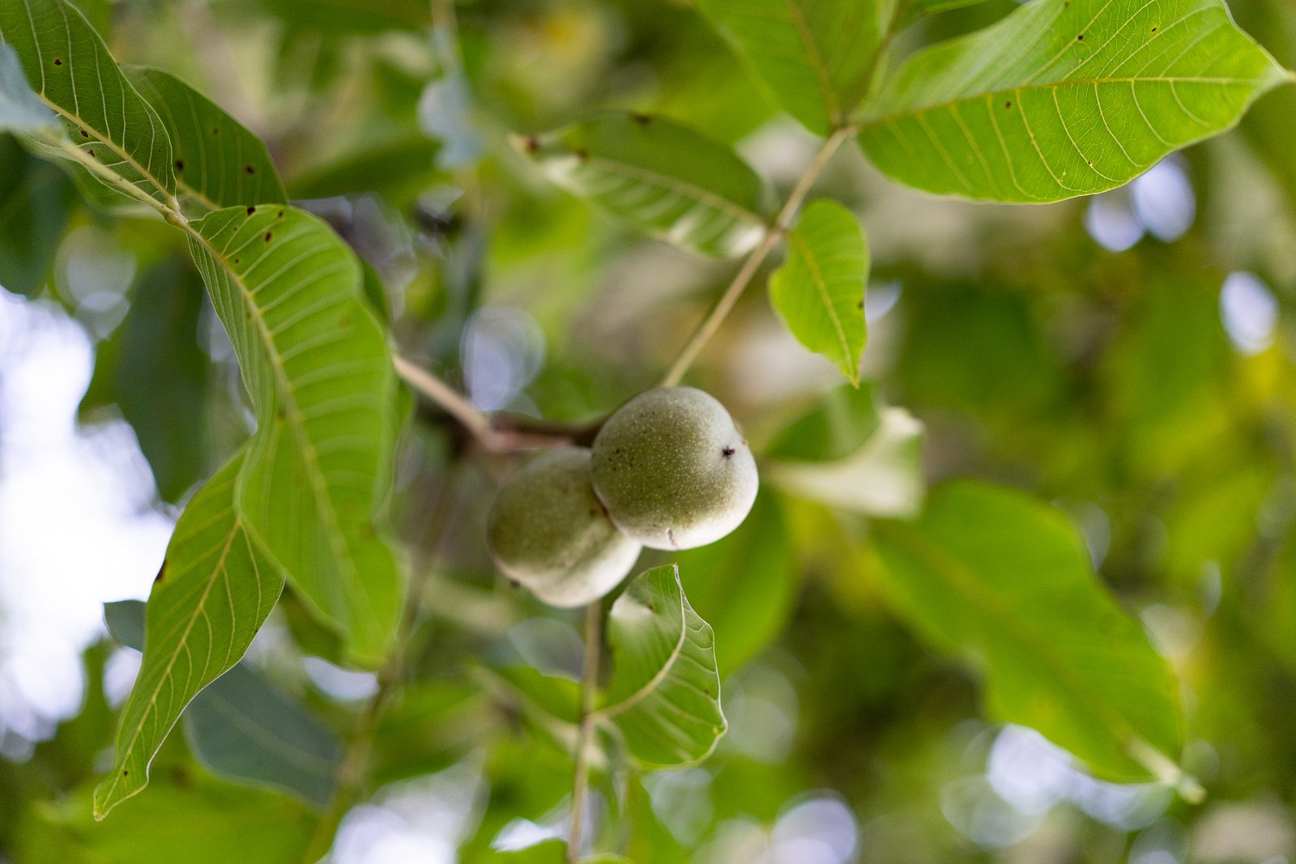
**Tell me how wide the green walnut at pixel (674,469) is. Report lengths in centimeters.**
4.1

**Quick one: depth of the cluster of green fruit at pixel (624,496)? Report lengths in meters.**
0.318

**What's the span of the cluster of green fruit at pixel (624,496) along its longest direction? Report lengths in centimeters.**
7.4

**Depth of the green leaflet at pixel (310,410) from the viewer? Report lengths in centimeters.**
25.8

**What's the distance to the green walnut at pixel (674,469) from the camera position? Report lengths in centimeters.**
30.9

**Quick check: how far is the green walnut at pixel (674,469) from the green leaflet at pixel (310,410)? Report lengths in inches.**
3.7

